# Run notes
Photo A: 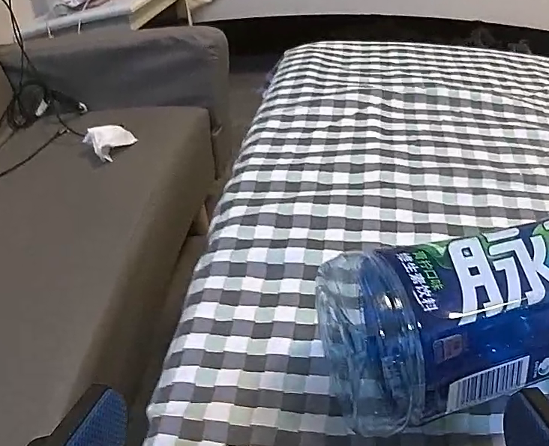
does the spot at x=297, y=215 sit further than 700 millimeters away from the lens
no
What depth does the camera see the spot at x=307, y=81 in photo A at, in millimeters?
418
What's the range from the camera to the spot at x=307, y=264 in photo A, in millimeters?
246
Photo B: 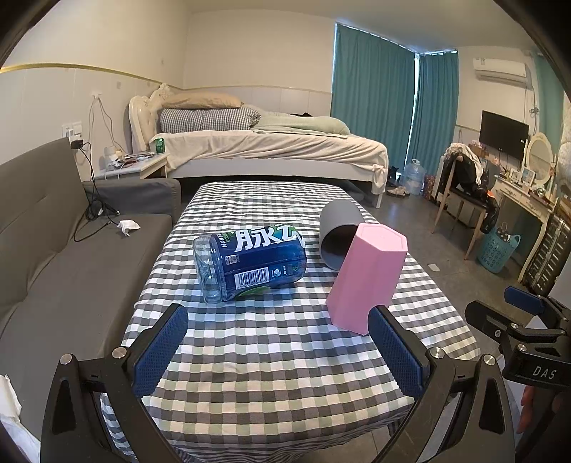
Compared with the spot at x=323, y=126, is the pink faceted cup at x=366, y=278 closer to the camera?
yes
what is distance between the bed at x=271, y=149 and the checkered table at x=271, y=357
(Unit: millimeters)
1588
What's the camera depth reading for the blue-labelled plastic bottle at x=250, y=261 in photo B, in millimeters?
203
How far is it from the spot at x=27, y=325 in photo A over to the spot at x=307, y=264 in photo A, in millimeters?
431
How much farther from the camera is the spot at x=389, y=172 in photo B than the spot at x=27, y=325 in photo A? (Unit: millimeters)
2611
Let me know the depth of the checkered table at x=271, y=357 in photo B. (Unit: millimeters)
174
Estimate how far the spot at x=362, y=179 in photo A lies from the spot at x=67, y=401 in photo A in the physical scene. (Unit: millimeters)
382
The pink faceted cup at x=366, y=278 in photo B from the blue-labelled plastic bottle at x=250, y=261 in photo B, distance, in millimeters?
105
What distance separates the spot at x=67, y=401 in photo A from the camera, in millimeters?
435
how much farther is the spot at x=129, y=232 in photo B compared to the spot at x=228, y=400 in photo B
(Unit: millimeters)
580
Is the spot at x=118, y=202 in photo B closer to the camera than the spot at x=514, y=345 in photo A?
no
